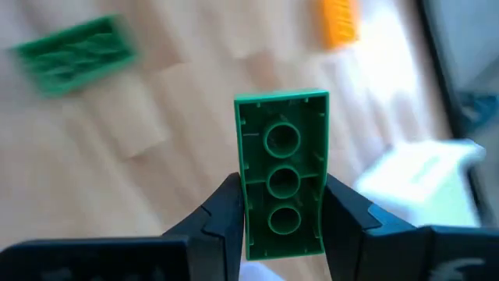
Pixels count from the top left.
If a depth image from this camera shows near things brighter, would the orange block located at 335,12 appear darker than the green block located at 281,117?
yes
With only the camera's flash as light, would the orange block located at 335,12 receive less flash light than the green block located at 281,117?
yes
